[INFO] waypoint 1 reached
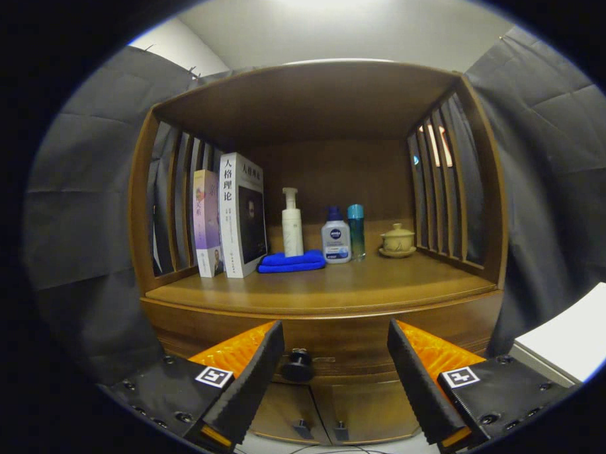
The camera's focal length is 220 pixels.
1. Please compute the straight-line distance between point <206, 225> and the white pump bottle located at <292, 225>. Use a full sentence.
The distance of point <206, 225> from the white pump bottle located at <292, 225> is about 7.6 inches.
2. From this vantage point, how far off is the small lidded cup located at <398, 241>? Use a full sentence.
Looking through the camera, the small lidded cup located at <398, 241> is about 17.5 inches away.
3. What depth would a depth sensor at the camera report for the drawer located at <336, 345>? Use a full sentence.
In camera coordinates, the drawer located at <336, 345> has a depth of 8.5 inches.
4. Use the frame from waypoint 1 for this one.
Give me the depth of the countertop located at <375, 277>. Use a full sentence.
The range from the camera to the countertop located at <375, 277> is 13.2 inches.
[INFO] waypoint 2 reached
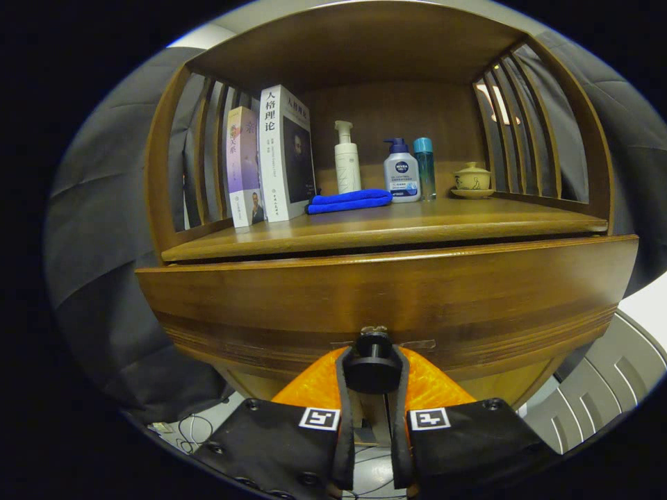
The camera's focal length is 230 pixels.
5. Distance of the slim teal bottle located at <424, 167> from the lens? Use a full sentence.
The camera depth at the slim teal bottle located at <424, 167> is 14.7 inches.
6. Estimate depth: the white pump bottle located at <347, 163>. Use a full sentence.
The distance between the lens and the white pump bottle located at <347, 163> is 15.7 inches.
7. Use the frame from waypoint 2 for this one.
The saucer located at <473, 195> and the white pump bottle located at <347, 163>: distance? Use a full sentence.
The straight-line distance between the saucer located at <473, 195> and the white pump bottle located at <347, 163> is 9.7 inches.
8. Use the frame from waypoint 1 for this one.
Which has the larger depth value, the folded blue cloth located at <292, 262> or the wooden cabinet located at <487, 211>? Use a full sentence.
Between the folded blue cloth located at <292, 262> and the wooden cabinet located at <487, 211>, the more distant from the lens is the folded blue cloth.
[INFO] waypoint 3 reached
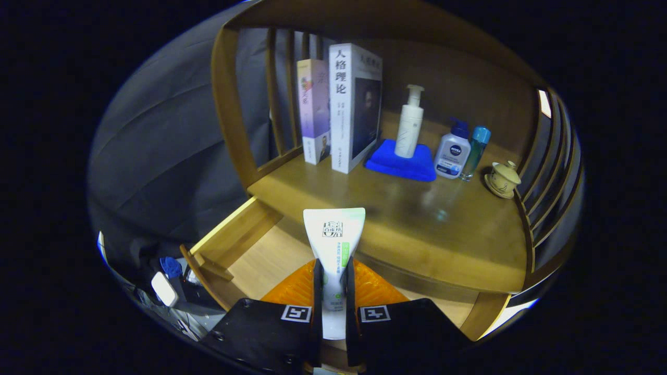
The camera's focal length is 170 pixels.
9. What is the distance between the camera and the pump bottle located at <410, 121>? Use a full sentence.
From where the picture was taken, the pump bottle located at <410, 121> is about 11.3 inches away.
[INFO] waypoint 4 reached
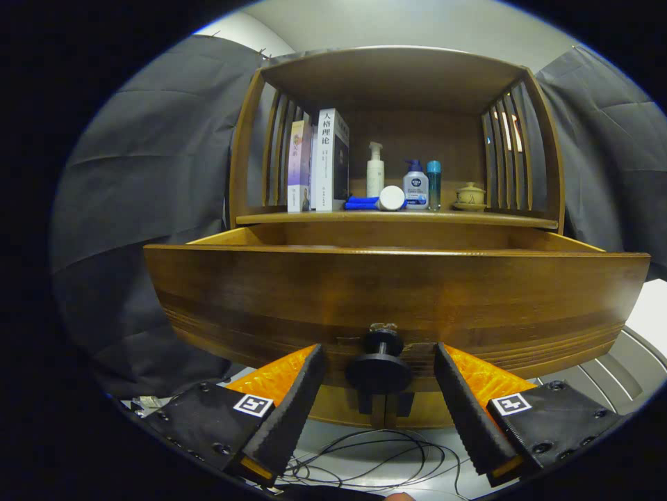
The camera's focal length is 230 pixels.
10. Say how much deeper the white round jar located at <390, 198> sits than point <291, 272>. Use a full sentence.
The depth of the white round jar located at <390, 198> exceeds that of point <291, 272> by 6.3 inches.
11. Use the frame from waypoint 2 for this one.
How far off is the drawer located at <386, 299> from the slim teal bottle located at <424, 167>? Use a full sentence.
The actual distance between the slim teal bottle located at <424, 167> and the drawer located at <386, 299> is close to 13.3 inches.
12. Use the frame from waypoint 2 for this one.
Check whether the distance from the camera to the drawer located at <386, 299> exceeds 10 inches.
no
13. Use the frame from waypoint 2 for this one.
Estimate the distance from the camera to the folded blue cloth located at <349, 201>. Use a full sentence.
From where the picture was taken, the folded blue cloth located at <349, 201> is about 14.1 inches away.
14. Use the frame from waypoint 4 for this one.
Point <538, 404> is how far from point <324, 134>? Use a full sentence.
The real-world distance between point <324, 134> and point <538, 404> is approximately 21.4 inches.
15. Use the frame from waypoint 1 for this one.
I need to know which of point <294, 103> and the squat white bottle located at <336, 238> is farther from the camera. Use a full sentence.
Measured from the camera, the farther of point <294, 103> and the squat white bottle located at <336, 238> is the squat white bottle located at <336, 238>.
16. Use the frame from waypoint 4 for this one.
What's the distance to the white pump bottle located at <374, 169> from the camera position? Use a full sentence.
The distance between the lens and the white pump bottle located at <374, 169> is 20.9 inches.
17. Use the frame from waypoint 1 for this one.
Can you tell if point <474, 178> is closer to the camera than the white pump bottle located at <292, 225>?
no
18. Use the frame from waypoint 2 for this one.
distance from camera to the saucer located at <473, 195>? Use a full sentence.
Along the camera's viewing axis, the saucer located at <473, 195> is 14.0 inches out.
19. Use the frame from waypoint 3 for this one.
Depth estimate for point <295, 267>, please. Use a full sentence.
Point <295, 267> has a depth from the camera of 10.8 inches.
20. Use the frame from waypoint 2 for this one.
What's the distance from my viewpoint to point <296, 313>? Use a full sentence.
The distance between the lens and point <296, 313> is 6.7 inches.
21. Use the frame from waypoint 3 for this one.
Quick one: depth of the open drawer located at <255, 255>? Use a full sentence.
The distance between the lens and the open drawer located at <255, 255> is 11.3 inches.
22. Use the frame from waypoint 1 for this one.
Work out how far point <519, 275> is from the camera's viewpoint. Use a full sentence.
The distance between the camera and point <519, 275> comes out to 20.4 inches.
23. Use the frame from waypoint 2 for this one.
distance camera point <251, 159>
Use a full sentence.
Point <251, 159> appears at a camera distance of 13.7 inches.
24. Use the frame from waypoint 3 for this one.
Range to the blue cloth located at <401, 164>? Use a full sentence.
Seen from the camera, the blue cloth located at <401, 164> lies at a depth of 12.1 inches.
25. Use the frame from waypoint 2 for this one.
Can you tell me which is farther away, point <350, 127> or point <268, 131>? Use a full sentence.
As for point <350, 127> and point <268, 131>, the farther away is point <350, 127>.
